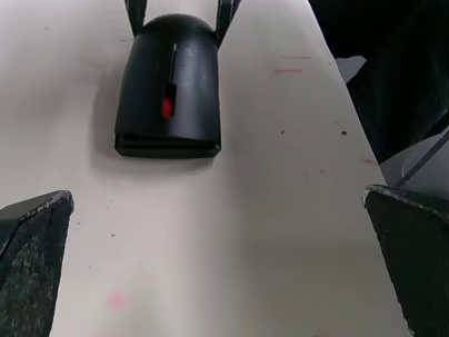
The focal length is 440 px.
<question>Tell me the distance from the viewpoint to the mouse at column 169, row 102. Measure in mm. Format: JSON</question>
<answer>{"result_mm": 230}</answer>
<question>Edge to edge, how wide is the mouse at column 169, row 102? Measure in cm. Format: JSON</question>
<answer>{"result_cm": 5.4}</answer>
